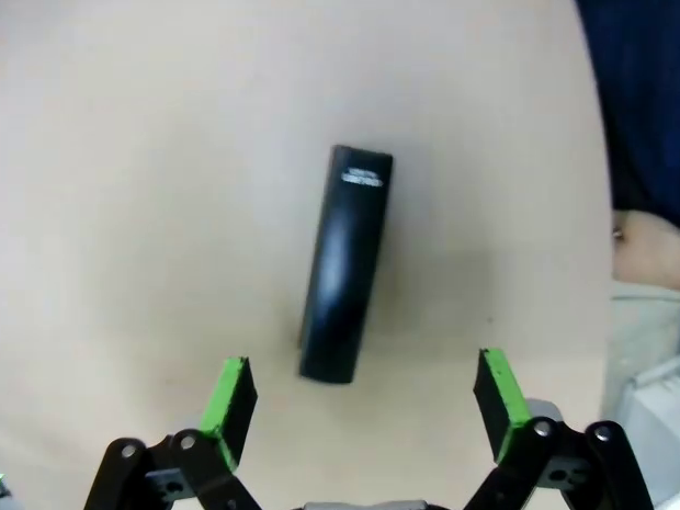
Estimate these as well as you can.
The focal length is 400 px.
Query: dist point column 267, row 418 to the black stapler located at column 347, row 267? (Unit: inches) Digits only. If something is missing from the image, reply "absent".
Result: 5.2
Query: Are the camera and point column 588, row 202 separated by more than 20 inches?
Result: No
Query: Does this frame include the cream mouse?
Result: No
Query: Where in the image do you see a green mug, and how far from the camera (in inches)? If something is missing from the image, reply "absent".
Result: absent
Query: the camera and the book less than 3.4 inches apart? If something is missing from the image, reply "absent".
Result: absent
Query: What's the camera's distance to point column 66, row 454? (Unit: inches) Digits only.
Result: 10.1
